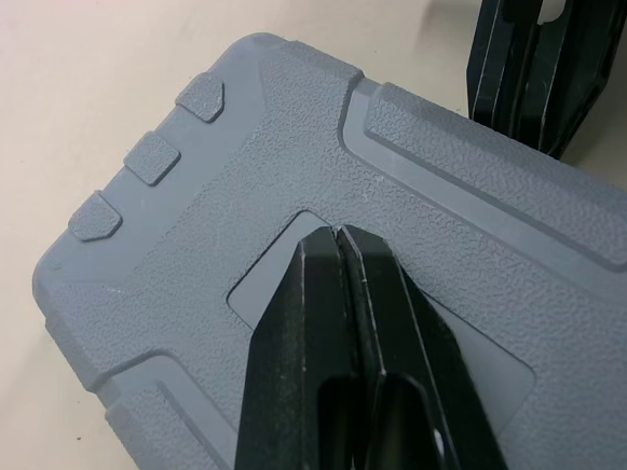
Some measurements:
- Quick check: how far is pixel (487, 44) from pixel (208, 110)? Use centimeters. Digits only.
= 8.1
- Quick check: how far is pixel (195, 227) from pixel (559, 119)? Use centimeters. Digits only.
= 9.9
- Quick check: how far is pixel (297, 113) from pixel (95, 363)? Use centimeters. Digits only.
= 8.1
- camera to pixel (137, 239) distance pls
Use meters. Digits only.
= 0.114
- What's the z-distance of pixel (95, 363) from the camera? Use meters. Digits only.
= 0.103
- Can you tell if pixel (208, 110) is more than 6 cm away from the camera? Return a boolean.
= True
